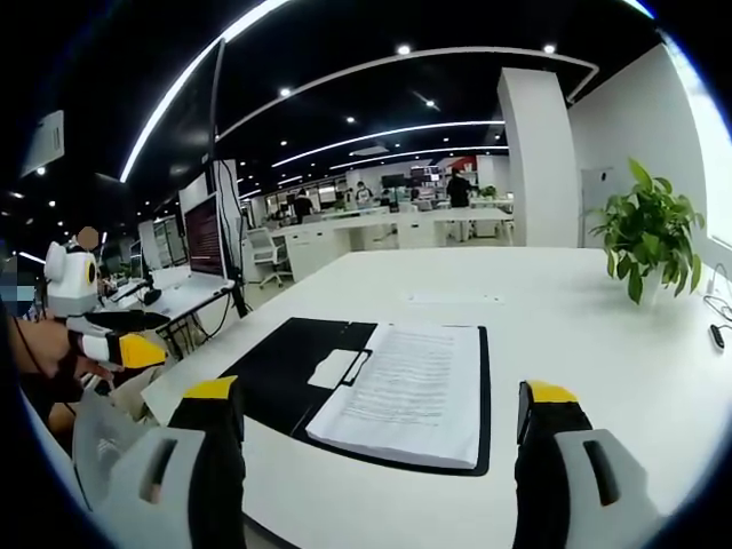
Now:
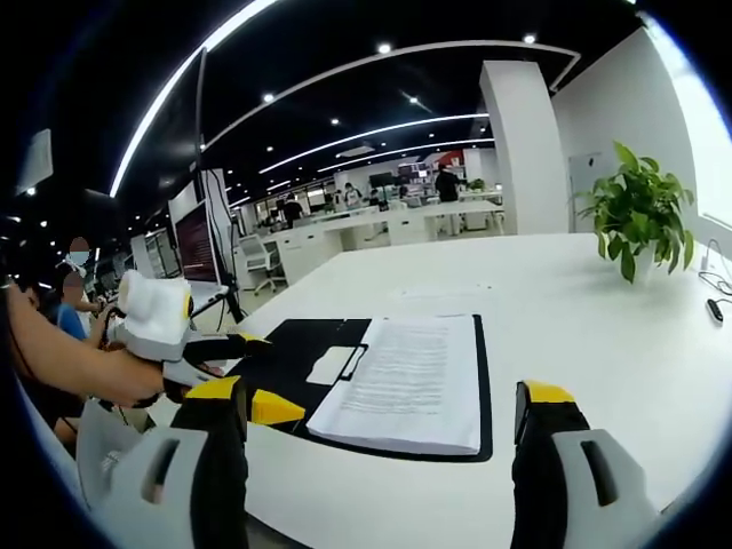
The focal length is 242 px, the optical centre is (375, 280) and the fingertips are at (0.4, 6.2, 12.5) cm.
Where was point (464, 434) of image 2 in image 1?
[463, 447]
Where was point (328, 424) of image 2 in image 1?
[328, 430]
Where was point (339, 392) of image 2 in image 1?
[340, 397]
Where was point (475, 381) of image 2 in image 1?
[476, 394]
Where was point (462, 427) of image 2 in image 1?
[461, 440]
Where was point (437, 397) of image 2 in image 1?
[438, 408]
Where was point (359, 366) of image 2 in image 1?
[362, 372]
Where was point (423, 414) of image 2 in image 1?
[424, 425]
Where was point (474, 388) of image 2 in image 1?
[475, 401]
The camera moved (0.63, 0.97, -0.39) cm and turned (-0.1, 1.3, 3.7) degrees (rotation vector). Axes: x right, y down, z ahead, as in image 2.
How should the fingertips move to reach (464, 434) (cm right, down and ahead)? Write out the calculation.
Same point in image 1: (463, 447)
Lens distortion: too large to triangulate
Depth ≈ 21.3 cm
Right of the camera ≈ 9.7 cm
Down from the camera ≈ 16.9 cm
From the fingertips = (right, down, depth) - fingertips = (9.7, 16.9, 21.3) - (0.4, 6.2, 12.5) = (9.3, 10.7, 8.8) cm
Is that point where the fingertips would close? no
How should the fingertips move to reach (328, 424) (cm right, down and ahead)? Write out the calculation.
Same point in image 1: (328, 430)
Lens distortion: too large to triangulate
Depth ≈ 26.9 cm
Right of the camera ≈ -6.1 cm
Down from the camera ≈ 18.7 cm
From the fingertips = (right, down, depth) - fingertips = (-6.1, 18.7, 26.9) - (0.4, 6.2, 12.5) = (-6.5, 12.5, 14.4) cm
Is that point where the fingertips would close? no
